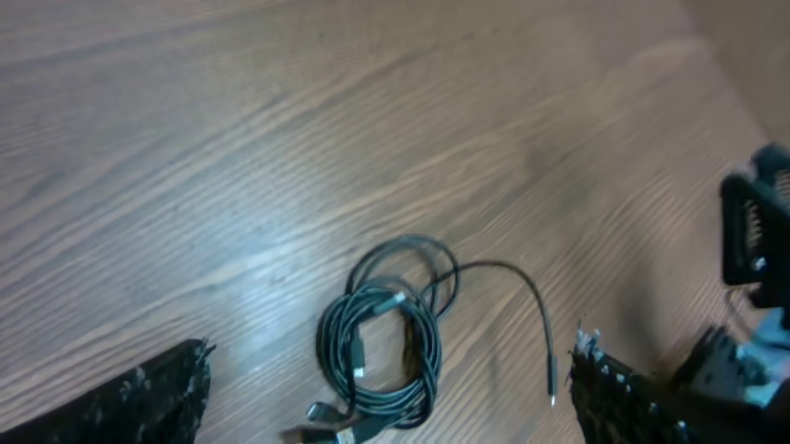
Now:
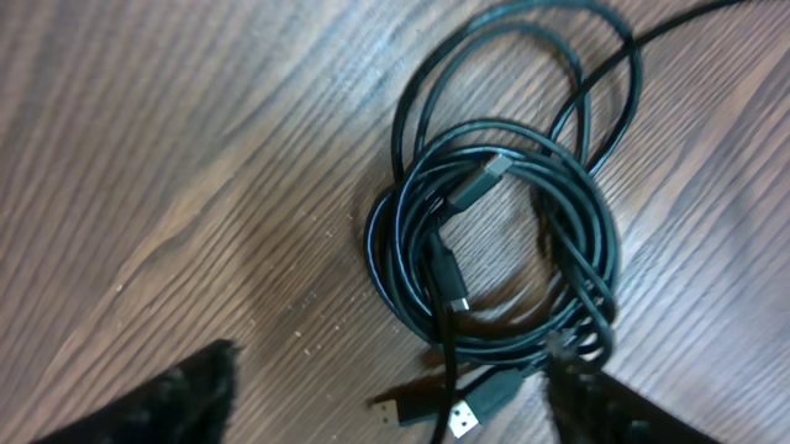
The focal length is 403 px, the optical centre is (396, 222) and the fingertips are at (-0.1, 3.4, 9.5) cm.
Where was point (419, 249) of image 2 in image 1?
[349, 333]
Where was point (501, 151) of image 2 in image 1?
[402, 292]
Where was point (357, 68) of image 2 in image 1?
[343, 239]
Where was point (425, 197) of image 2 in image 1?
[360, 305]
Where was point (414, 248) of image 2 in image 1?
[346, 332]
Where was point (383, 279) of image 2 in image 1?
[324, 345]
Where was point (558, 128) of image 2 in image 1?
[423, 295]
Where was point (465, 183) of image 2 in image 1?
[382, 302]
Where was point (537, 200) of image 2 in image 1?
[409, 326]
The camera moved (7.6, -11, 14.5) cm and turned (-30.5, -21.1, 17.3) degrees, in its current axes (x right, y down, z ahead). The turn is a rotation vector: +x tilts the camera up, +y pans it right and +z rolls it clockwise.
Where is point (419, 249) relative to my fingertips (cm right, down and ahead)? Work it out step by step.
Match in image 1: (349, 333)
Lens distortion: small
With the camera's turn undone = (349, 333) rotated by (30.5, 21.1, -17.3) degrees = (504, 99)
Parallax in y = 99 − 249 = -150 px
Pixels from centre = 99 − 222 = -123 px
Depth = (focal length × move down − pixels from centre × move ahead) / parallax = (403 × (-11) − (-123) × 14.5) / (-150) = (-4433 − (-1783.5)) / (-150) = -2649.5 / (-150) = 17.7 cm
Right of the camera = (x − centre x) × depth / focal length = (419 − 396) × 17.7 / 403 = 1.0 cm
Down from the camera = (y − centre y) × depth / focal length = (249 − 222) × 17.7 / 403 = 1.2 cm
Offset = (right, down, depth) − fingertips = (1.0, 1.2, 17.7) − (-0.1, 3.4, 9.5) = (1.1, -2.2, 8.2) cm
Is that point where the fingertips would close? no
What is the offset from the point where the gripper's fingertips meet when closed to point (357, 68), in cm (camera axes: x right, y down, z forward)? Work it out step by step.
Match in image 1: (343, 239)
Lens distortion: small
With the camera's turn undone = (343, 239) rotated by (30.5, 21.1, -17.3) degrees = (470, -1)
Parallax in x = 470 − 357 = 113 px
Pixels from centre = 470 − 396 = 74 px
Depth = (focal length × move right − pixels from centre × move ahead) / parallax = (403 × 7.6 − 74 × 14.5) / 113 = (3062.8 − 1073) / 113 = 1989.8 / 113 = 17.6 cm
Right of the camera = (x − centre x) × depth / focal length = (357 − 396) × 17.6 / 403 = -1.7 cm
Down from the camera = (y − centre y) × depth / focal length = (68 − 222) × 17.6 / 403 = -6.7 cm
Offset = (right, down, depth) − fingertips = (-1.7, -6.7, 17.6) − (-0.1, 3.4, 9.5) = (-1.6, -10.1, 8.1) cm
Is that point where the fingertips would close? no
